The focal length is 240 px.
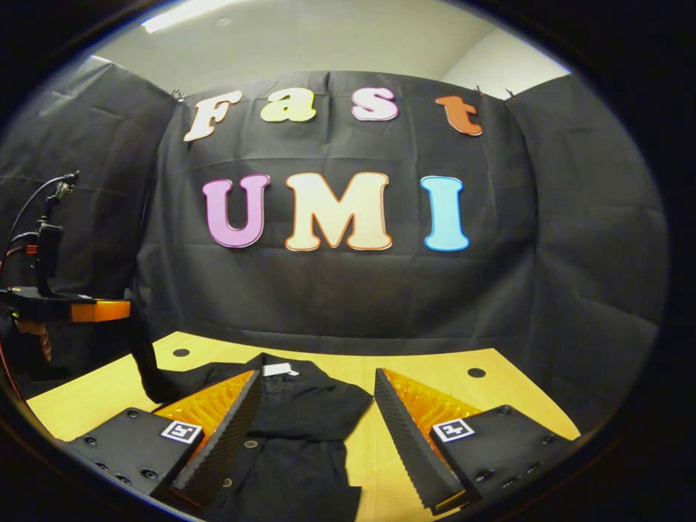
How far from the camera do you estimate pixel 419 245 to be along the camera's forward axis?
80.7 cm

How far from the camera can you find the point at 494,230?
79.4 cm

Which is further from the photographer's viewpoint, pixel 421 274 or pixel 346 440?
pixel 421 274

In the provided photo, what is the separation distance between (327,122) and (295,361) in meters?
0.960

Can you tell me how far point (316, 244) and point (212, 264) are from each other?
42.2 centimetres

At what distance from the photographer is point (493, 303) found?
0.826 m

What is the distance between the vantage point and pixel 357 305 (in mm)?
834

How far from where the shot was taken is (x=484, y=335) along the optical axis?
0.840 m

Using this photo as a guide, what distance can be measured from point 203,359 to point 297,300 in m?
0.406

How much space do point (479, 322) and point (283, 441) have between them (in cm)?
84.7

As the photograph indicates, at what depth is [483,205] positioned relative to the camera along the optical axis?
0.790 m

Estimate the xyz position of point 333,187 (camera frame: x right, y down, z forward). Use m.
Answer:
(-0.042, -0.293, 0.811)

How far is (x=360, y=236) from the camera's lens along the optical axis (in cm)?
81.2

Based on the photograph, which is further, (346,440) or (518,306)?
(518,306)

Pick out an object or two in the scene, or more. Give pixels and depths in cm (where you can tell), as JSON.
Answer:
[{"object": "table", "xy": [510, 394]}, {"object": "garment", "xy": [297, 416], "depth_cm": 34.1}, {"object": "sleeve", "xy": [143, 365]}]

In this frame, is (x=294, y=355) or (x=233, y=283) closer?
(x=294, y=355)

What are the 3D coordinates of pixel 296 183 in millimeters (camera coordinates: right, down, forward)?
(-174, -321, 813)

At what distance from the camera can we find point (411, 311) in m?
0.836
